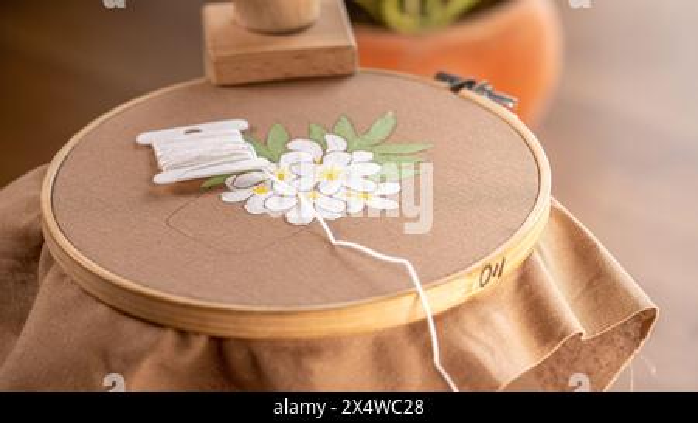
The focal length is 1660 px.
So which is further, the metal hoop tightening clamp or the wooden embroidery hoop?
Answer:
The metal hoop tightening clamp
Sanity check: how long is the metal hoop tightening clamp really, in millimetres?
Answer:
Approximately 40 mm
